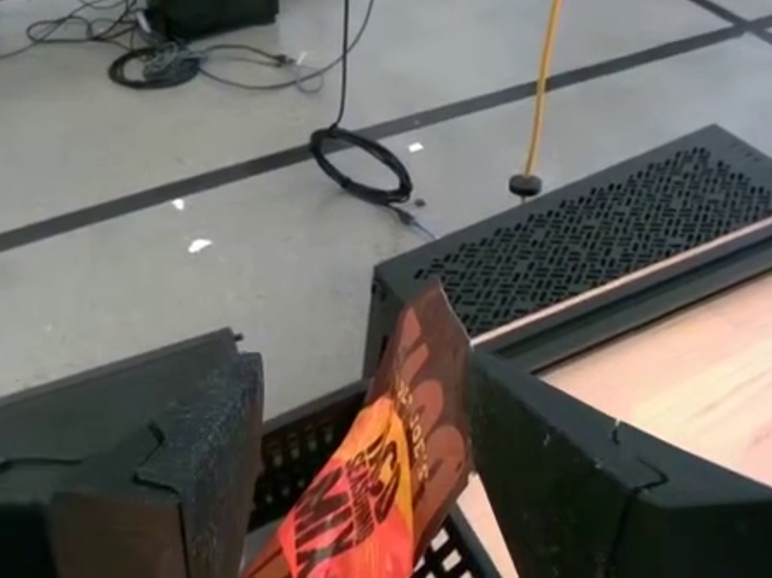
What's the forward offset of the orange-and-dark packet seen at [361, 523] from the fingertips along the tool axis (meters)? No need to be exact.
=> approx. 0.03 m
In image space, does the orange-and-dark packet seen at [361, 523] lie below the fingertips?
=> yes
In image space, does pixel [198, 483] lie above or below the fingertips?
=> below
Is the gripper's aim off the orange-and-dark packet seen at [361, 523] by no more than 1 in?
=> no
